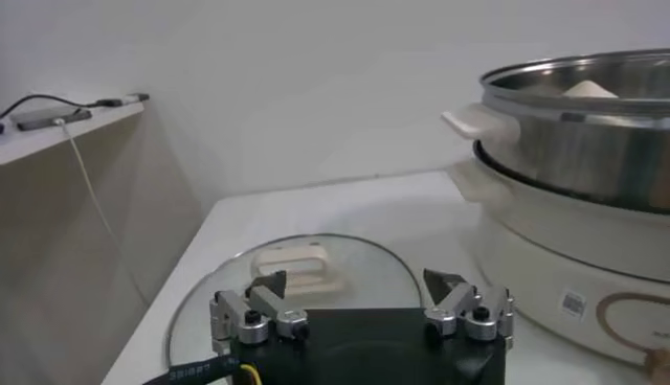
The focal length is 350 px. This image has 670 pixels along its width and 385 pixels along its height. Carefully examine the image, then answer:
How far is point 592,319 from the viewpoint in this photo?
270 mm

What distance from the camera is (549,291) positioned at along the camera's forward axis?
11.58 inches

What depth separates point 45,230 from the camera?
734 millimetres

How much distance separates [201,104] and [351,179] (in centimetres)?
32.2

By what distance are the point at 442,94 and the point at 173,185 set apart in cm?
56.5

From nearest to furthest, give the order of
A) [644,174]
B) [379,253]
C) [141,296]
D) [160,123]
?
[644,174]
[379,253]
[160,123]
[141,296]

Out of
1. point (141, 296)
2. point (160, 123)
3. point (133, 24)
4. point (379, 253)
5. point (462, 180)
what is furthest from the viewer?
point (141, 296)

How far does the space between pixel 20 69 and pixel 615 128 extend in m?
0.863

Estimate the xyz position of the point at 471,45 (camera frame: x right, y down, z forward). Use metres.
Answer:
(0.239, -0.270, 0.614)

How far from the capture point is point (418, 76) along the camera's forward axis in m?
0.634

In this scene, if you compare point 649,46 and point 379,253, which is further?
point 649,46

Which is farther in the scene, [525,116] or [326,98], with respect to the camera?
[326,98]

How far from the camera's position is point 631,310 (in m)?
0.251

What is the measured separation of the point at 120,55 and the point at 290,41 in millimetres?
303

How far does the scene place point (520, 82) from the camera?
0.409 m

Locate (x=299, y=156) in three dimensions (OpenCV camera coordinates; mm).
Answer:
(-77, -78, 688)

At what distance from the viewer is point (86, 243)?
0.751 meters

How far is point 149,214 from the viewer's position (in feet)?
2.391

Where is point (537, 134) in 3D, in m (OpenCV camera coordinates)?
(0.154, -0.047, 0.263)

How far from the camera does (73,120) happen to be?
462 millimetres

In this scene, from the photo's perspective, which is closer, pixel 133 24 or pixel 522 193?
pixel 522 193

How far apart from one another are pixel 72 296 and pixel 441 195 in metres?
0.870

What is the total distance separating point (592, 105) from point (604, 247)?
0.105 meters
